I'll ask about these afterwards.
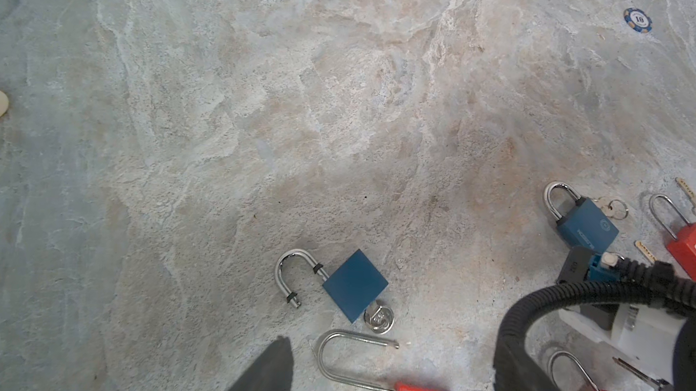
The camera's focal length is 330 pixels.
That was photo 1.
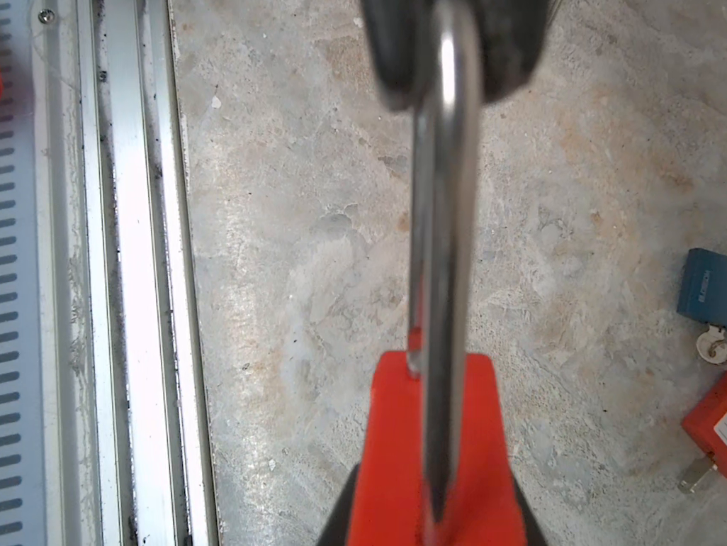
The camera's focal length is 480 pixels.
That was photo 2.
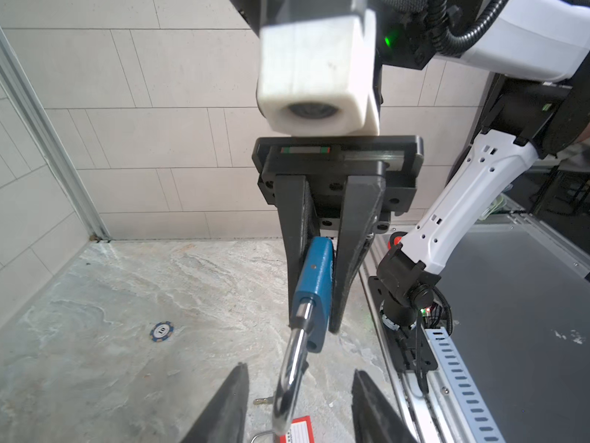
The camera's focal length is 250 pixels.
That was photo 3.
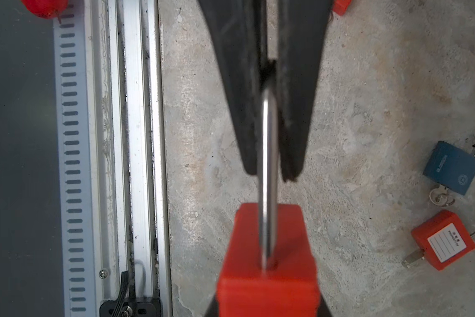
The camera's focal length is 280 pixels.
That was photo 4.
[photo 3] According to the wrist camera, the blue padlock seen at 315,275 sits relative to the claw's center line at 0.7 inches up.
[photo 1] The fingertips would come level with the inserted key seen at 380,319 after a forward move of 4.3 inches.
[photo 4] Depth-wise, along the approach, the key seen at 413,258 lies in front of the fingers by 5.7 inches.
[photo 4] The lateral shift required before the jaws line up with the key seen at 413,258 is 6.5 inches right.
